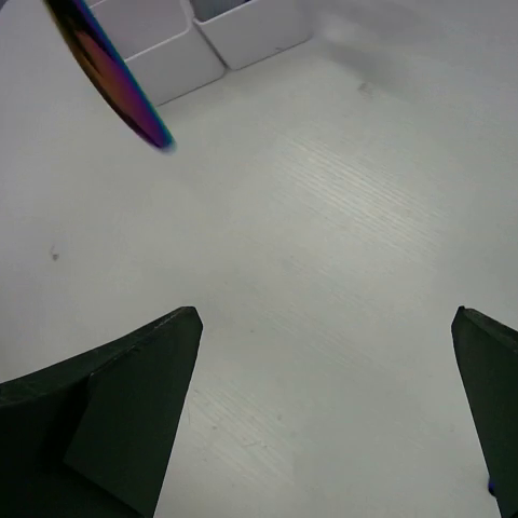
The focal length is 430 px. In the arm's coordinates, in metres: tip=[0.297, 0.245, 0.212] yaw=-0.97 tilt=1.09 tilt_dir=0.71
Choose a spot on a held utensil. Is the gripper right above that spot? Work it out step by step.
Held utensil: at (106, 76)
Where the gripper would land: (379, 337)
Offset right in the picture ≈ -0.087 m
Offset up in the picture ≈ 0.097 m
Picture right, in the arm's axes = (cos(yaw), sin(yaw)) = (cos(-0.97), sin(-0.97)) = (0.565, -0.825)
Picture up, in the arm's axes = (-sin(yaw), cos(yaw)) = (0.825, 0.565)
Move = offset right × picture right + offset up × picture up = -0.087 × (0.565, -0.825) + 0.097 × (0.825, 0.565) = (0.031, 0.127) m
Goal = tip + move = (0.297, 0.245) + (0.031, 0.127) = (0.328, 0.372) m
Length of the move = √(0.031² + 0.127²) = 0.131 m
Lined up (within 0.02 m)? 0.131 ≥ 0.02, so no
